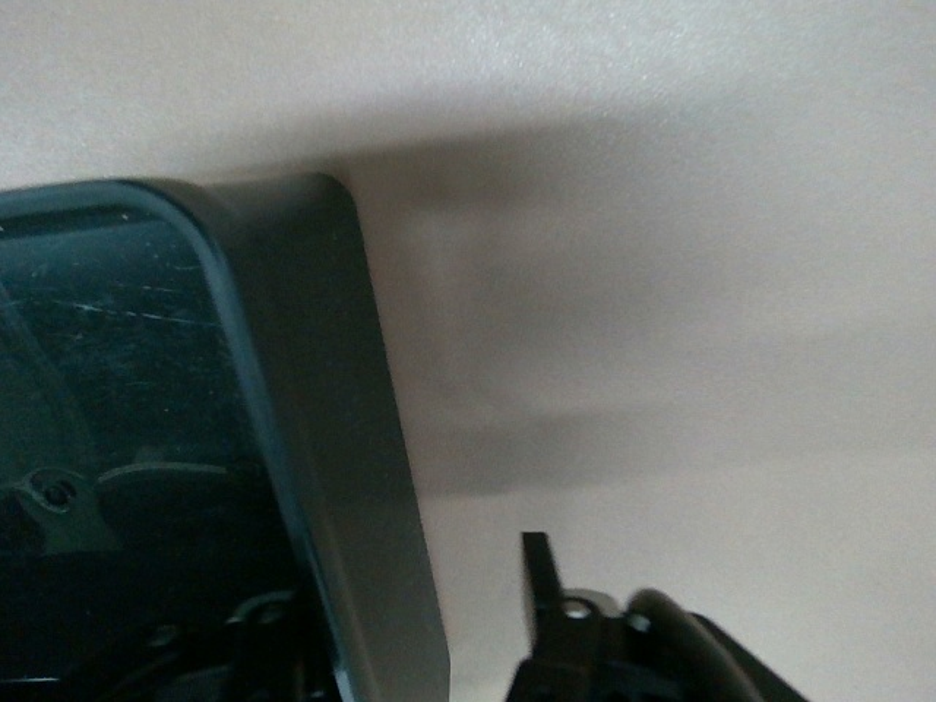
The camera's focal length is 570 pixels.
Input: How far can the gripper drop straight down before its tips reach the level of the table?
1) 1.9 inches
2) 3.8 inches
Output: 1
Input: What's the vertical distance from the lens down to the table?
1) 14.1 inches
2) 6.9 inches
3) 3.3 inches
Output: 2
